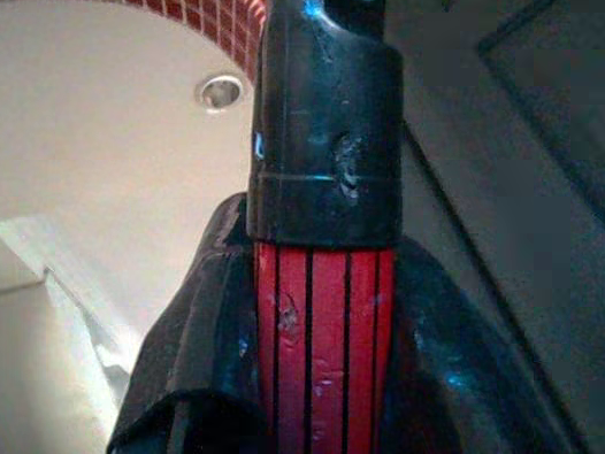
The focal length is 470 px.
Depth of the spot at [291, 244] from the viewer? Use a full sentence.

In this image, the depth of the spot at [291, 244] is roughly 6.3 cm.

How far off is the spot at [366, 185] from whoever took this picture? Use a full sentence.

The spot at [366, 185] lies at roughly 6.3 cm from the camera.

From this vantage point, how far off is the spot at [265, 55]? Use a full sentence.

The camera depth at the spot at [265, 55] is 6.6 cm.

Where along the depth axis is the red handle at pixel [324, 376], counting from the camera? Use a full sentence.

In camera coordinates, the red handle at pixel [324, 376] has a depth of 6.4 cm.

please estimate depth for the spot at [295, 7]
Use a full sentence.

The estimated depth of the spot at [295, 7] from the camera is 6.3 cm.

Measure the straight-line distance from the spot at [250, 272] to the red handle at pixel [324, 376]. Use a full sentence.

distance from the spot at [250, 272] to the red handle at pixel [324, 376] is roughly 1.8 cm

From the spot at [265, 55], how far is the spot at [366, 185]? Use a full sentence.

The distance of the spot at [265, 55] from the spot at [366, 185] is about 2.3 cm.

